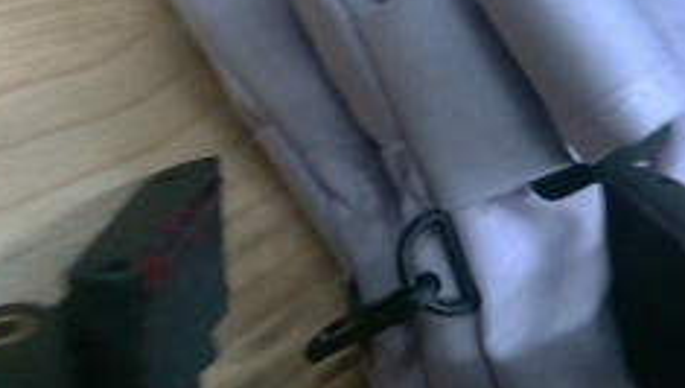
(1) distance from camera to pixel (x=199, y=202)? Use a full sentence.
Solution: In this image, the depth of pixel (x=199, y=202) is roughly 83 mm.
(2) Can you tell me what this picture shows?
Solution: A slightly blurry close-up of folded pale greyish-purple fabric with black hardware attached, lying on a wooden surface, with dark gripper-like parts at the left and right edges.
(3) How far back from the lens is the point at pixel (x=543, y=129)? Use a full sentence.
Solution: The distance between the camera and the point at pixel (x=543, y=129) comes out to 77 mm.
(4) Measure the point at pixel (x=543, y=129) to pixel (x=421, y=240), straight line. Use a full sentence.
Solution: In the real scene, the point at pixel (x=543, y=129) and pixel (x=421, y=240) are separated by 23 mm, point to point.
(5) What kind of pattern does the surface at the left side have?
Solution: It has a wavy, light brown wood grain.
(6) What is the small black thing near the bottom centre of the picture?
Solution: A black D-ring with a clip
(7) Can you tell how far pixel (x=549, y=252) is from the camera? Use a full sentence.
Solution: Pixel (x=549, y=252) appears at a camera distance of 87 mm.
